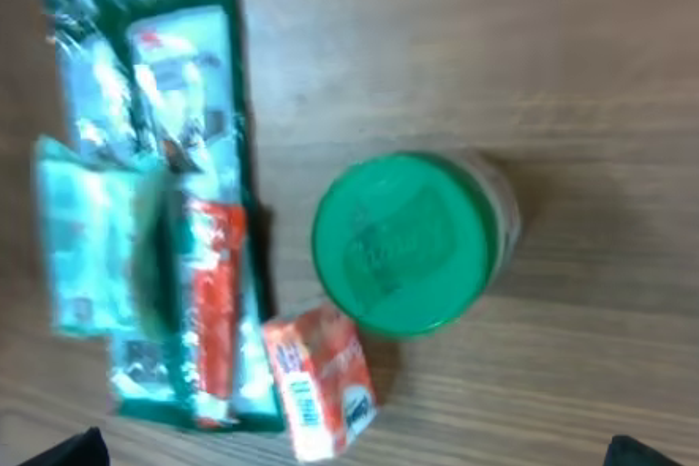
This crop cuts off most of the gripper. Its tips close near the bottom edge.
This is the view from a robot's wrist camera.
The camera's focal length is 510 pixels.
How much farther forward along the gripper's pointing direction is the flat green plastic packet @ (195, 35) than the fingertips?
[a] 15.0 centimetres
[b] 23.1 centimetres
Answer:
[b]
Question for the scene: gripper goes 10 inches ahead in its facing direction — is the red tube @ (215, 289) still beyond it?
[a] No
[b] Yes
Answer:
[a]
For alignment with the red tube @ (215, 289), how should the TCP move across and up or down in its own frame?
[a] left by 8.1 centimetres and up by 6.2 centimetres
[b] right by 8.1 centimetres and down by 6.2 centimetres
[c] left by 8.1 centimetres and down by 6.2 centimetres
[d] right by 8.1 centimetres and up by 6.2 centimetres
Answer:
[c]
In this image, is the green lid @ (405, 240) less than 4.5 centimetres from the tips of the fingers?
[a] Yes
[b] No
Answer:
[b]
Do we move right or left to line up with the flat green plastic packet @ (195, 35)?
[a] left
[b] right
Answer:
[a]
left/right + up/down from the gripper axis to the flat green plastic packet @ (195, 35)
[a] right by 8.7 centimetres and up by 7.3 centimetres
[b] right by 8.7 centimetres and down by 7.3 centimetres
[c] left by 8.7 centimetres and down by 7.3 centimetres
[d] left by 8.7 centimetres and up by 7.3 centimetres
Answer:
[d]
